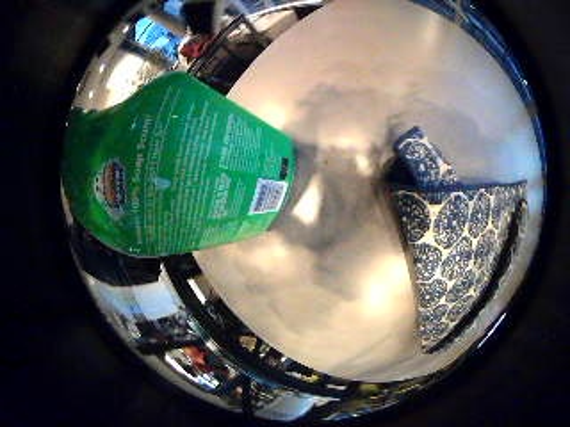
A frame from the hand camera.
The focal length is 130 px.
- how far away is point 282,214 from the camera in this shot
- 14.6 cm
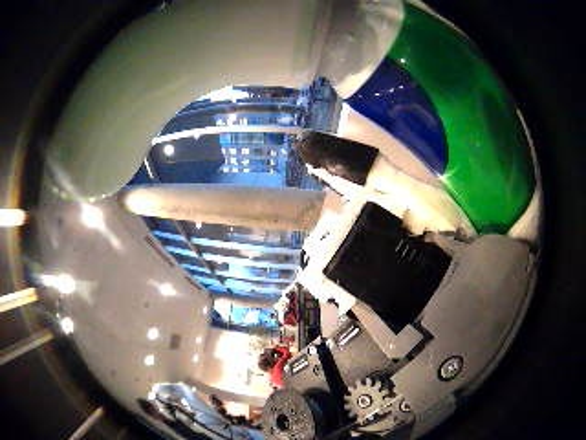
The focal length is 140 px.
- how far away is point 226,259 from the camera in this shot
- 361.6 cm
